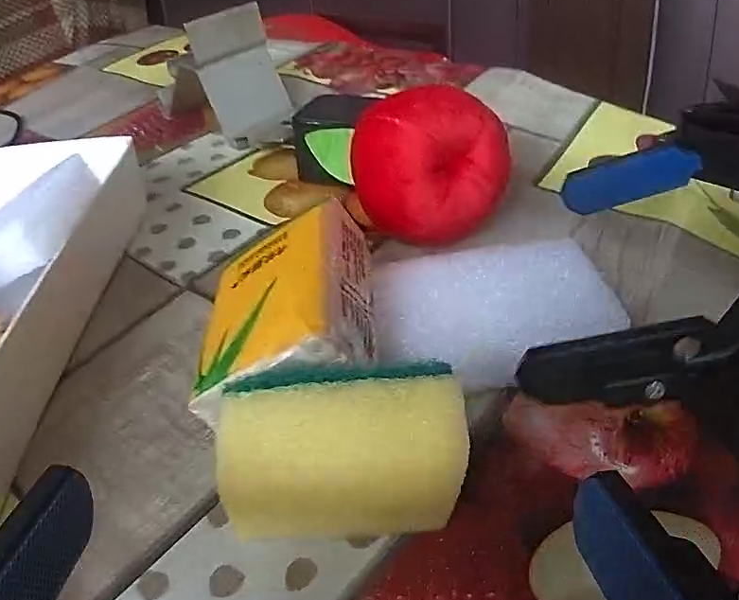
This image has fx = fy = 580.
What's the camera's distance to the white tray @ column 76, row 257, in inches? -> 7.8 in
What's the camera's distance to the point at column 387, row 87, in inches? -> 15.2 in
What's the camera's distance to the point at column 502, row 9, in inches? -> 23.1 in
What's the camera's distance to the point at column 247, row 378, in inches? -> 5.6 in
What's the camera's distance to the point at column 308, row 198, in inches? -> 11.3 in
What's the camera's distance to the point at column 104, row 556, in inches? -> 5.5 in
